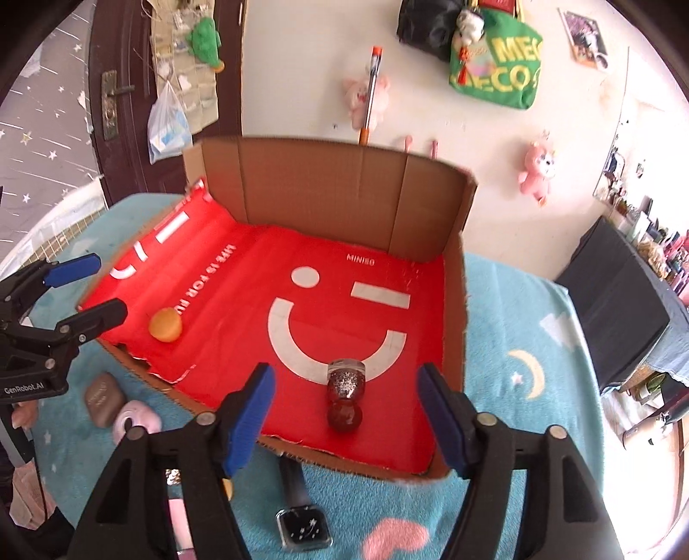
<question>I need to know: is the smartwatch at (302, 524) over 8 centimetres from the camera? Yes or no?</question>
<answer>yes</answer>
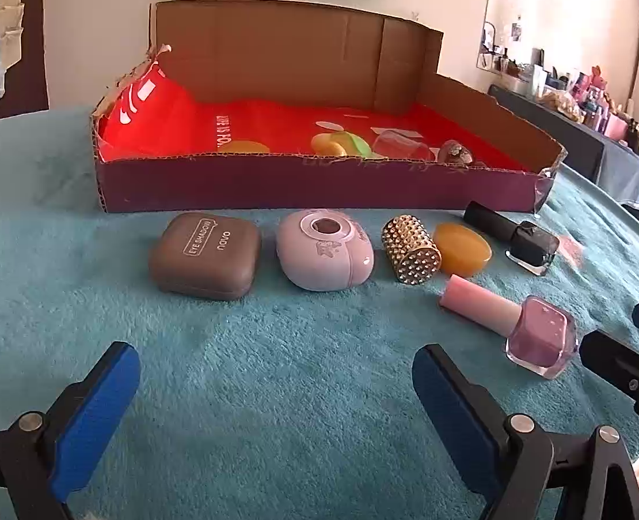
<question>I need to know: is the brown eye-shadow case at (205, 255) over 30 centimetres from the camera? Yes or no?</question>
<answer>no</answer>
